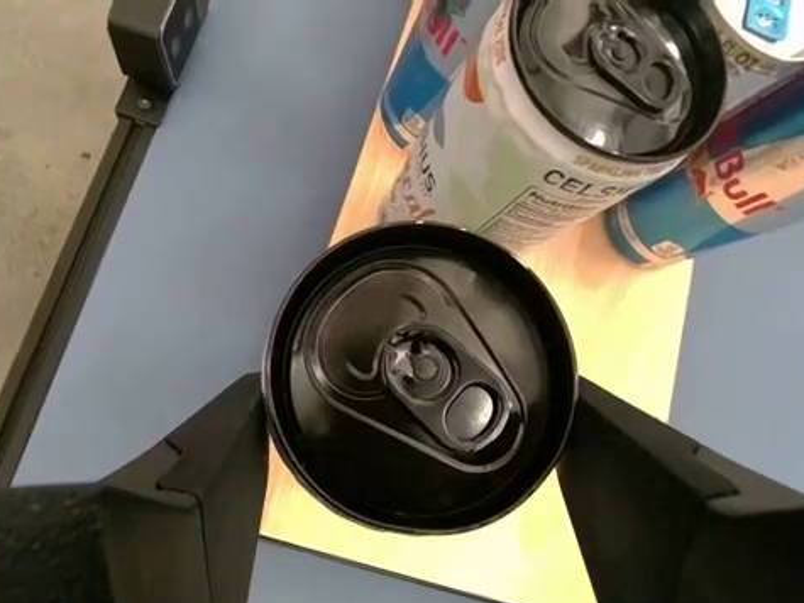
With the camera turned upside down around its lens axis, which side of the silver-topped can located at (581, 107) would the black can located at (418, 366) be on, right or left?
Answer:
right
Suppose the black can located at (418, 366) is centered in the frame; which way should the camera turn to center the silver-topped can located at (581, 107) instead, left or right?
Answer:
right
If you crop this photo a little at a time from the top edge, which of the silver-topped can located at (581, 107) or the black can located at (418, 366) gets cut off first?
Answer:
the silver-topped can
